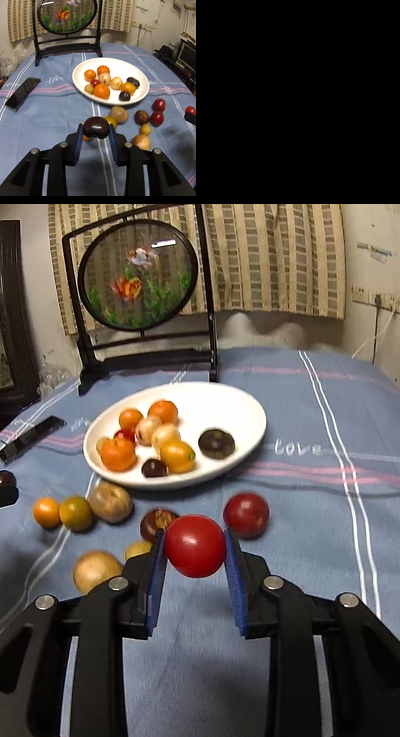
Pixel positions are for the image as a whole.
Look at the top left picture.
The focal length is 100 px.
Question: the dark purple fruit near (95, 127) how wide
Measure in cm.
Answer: Just about 3.1 cm.

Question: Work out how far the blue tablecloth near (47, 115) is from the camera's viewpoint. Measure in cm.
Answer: I'd say 22.3 cm.

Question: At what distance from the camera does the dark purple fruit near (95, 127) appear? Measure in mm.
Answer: I'd say 108 mm.

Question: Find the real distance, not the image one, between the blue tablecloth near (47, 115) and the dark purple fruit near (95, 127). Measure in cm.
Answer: I get 16.6 cm.

